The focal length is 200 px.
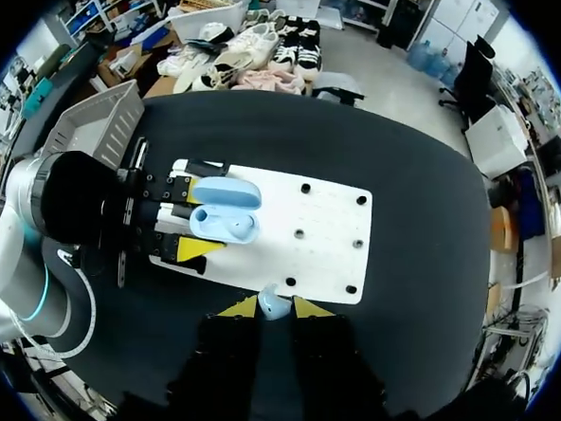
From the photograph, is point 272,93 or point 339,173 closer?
point 339,173

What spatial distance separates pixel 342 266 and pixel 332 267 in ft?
0.05

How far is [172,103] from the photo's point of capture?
31.8cm

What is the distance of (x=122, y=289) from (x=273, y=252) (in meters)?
0.25

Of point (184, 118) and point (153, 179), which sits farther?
point (184, 118)

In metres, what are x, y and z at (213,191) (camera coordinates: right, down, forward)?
(-0.043, -0.013, 0.124)

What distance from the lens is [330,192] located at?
26.8cm

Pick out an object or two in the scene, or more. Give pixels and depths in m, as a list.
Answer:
- open case [222,221]: 0.131 m
- earbud [273,300]: 0.092 m

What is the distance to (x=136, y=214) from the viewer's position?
0.26 metres

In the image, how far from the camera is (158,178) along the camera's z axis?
142mm

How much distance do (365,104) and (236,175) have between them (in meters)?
1.51

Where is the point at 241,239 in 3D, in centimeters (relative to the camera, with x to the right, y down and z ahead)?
(-2.6, 1.9, 13.0)

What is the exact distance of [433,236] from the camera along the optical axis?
0.27m

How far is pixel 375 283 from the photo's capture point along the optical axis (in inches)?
9.71

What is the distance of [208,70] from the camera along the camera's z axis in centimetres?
55.1

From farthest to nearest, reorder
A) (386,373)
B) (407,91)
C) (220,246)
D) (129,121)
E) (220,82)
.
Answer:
1. (407,91)
2. (220,82)
3. (129,121)
4. (386,373)
5. (220,246)

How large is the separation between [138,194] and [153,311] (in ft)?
0.64

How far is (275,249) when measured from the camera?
246mm
